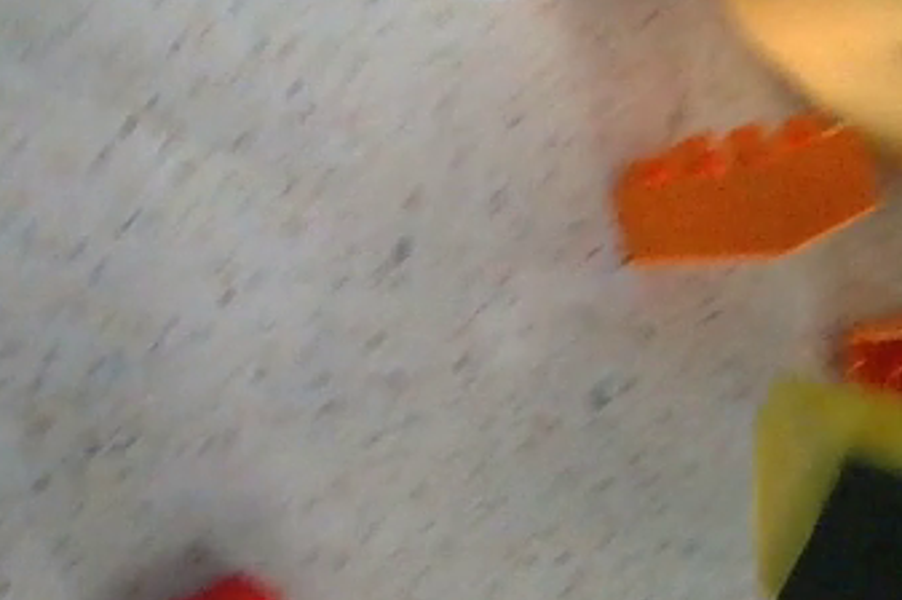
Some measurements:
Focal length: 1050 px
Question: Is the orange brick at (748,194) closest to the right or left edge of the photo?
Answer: Right.

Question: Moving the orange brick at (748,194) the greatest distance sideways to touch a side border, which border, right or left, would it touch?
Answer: Left.

